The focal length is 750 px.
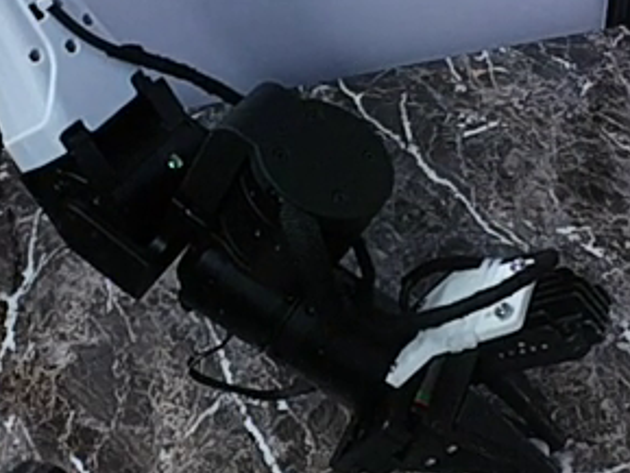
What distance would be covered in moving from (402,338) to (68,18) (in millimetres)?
208

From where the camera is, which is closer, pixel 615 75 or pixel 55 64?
pixel 55 64

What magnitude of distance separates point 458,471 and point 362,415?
62mm

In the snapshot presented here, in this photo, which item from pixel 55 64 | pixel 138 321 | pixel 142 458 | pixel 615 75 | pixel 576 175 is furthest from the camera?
pixel 615 75

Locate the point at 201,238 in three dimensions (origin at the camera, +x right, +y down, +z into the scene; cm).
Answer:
(-4.9, 0.1, 32.4)

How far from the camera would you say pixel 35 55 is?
304mm

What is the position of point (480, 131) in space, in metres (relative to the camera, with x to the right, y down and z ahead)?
(0.152, -0.095, 0.669)

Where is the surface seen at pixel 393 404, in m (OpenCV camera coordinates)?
(0.033, 0.073, 0.318)

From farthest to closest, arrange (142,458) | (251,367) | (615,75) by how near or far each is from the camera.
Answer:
(615,75) > (251,367) > (142,458)

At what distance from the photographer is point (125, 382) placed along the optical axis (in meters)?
0.50

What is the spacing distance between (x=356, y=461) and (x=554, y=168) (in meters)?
0.38

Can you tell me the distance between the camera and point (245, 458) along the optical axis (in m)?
0.45

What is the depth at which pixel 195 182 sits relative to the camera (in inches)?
11.88

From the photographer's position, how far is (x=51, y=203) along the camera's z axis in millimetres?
329

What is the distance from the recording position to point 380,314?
34.0 cm

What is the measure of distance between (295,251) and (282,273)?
0.95 inches

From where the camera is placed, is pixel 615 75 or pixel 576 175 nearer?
pixel 576 175

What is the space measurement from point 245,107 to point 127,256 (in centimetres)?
9.0

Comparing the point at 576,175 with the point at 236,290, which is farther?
the point at 576,175

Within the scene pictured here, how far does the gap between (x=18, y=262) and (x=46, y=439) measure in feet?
0.59

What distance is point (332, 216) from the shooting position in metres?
0.27

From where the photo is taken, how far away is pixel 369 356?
0.34m

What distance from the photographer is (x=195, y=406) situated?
18.91 inches
